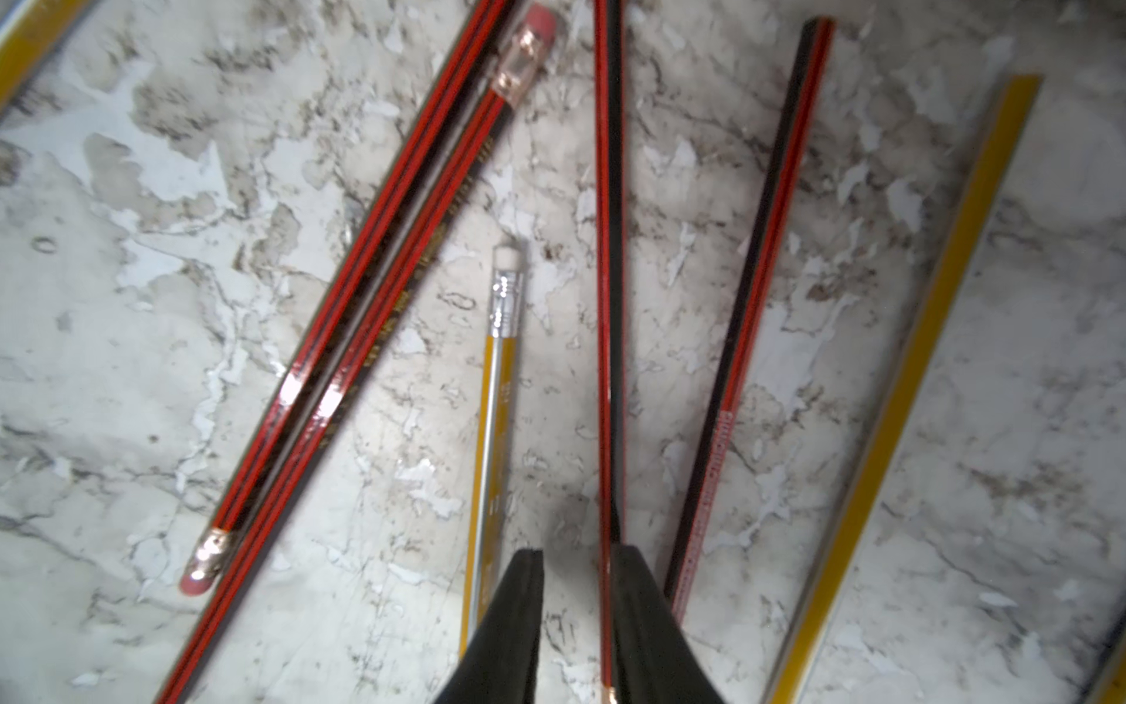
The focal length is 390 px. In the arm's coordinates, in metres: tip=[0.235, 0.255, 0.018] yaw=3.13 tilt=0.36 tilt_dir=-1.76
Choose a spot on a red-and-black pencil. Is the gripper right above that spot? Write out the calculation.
Red-and-black pencil: pixel (609, 274)
Going straight down, the gripper lands at: (565, 544)
Error right in the picture ≈ 0.009 m
Error up in the picture ≈ 0.067 m
Picture right, in the arm's axes = (cos(yaw), sin(yaw)) = (cos(3.13), sin(3.13)) = (-1.000, 0.012)
Picture up, in the arm's axes = (-sin(yaw), cos(yaw)) = (-0.012, -1.000)
Move = error right * picture right + error up * picture up = 0.009 * (-1.000, 0.012) + 0.067 * (-0.012, -1.000) = (-0.010, -0.067) m
New position = tip + move = (0.235, 0.255) + (-0.010, -0.067) = (0.225, 0.188) m
Length of the move = sqrt((-0.010)^2 + (-0.067)^2) = 0.068 m
Lined up (within 0.02 m)? 0.068 >= 0.02, so no
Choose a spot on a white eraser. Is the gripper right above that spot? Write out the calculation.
White eraser: pixel (507, 257)
Going straight down, the gripper lands at: (565, 544)
Error right in the picture ≈ -0.014 m
Error up in the picture ≈ 0.070 m
Picture right, in the arm's axes = (cos(yaw), sin(yaw)) = (cos(3.13), sin(3.13)) = (-1.000, 0.012)
Picture up, in the arm's axes = (-sin(yaw), cos(yaw)) = (-0.012, -1.000)
Move = error right * picture right + error up * picture up = -0.014 * (-1.000, 0.012) + 0.070 * (-0.012, -1.000) = (0.013, -0.070) m
New position = tip + move = (0.235, 0.255) + (0.013, -0.070) = (0.248, 0.185) m
Length of the move = sqrt(0.013^2 + (-0.070)^2) = 0.071 m
Lined up (within 0.02 m)? 0.071 >= 0.02, so no
